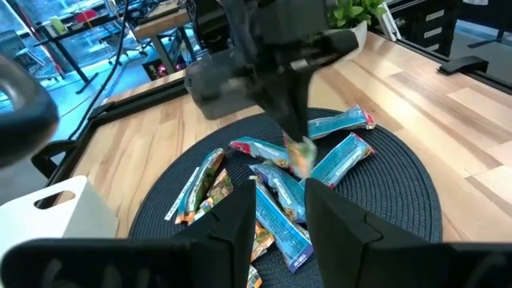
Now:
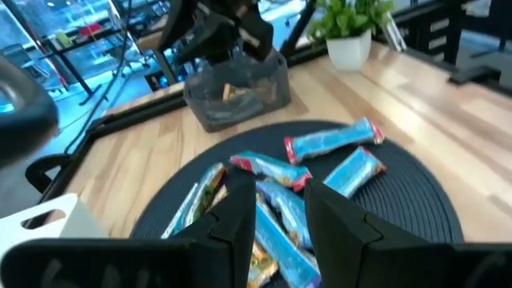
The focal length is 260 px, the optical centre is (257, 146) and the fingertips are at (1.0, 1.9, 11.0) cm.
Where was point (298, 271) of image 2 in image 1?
[293, 243]
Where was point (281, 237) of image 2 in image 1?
[277, 213]
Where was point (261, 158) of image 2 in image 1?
[259, 142]
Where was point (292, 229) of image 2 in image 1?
[288, 206]
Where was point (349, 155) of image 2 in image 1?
[341, 140]
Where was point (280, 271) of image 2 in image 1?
[276, 243]
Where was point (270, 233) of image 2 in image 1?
[268, 210]
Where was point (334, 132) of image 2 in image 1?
[329, 118]
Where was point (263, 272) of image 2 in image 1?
[261, 244]
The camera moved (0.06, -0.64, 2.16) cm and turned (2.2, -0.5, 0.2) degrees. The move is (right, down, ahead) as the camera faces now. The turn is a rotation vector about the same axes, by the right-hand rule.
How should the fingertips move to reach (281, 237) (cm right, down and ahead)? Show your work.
Same point in image 1: (277, 213)
Lens distortion: small
Without the rotation = (277, 213) rotated by (-2.2, 0.5, -0.2) degrees = (280, 224)
Disparity in y = 224 - 237 = -13 px
Pixels from centre = 224 - 146 = 78 px
Depth = (focal length * move down - pixels from centre * move ahead) / disparity = (260 * (-0.64) - 78 * 2.16) / (-13) = (-166.4 - 168.48) / (-13) = -334.88 / (-13) = 25.8 cm
Right of the camera = (x - centre x) * depth / focal length = (281 - 257) * 25.8 / 260 = 2.4 cm
Down from the camera = (y - centre y) * depth / focal length = (237 - 146) * 25.8 / 260 = 9.0 cm
From the fingertips = (right, down, depth) - fingertips = (2.4, 9.0, 25.8) - (1.0, 1.9, 11.0) = (1.4, 7.1, 14.8) cm
Would the fingertips close on that exact spot? no
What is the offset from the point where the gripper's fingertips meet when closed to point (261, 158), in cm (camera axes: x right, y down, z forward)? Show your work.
Same point in image 1: (259, 142)
Lens distortion: small
Without the rotation = (259, 142) rotated by (-2.2, 0.5, -0.2) degrees = (261, 152)
Disparity in y = 152 - 158 = -6 px, too small to triangulate
Depth by eye ≈ 36.1 cm
Right of the camera ≈ 0.5 cm
Down from the camera ≈ 1.5 cm
From the fingertips = (right, down, depth) - fingertips = (0.5, 1.5, 36.1) - (1.0, 1.9, 11.0) = (-0.5, -0.4, 25.1) cm
Would the fingertips close on that exact spot? no
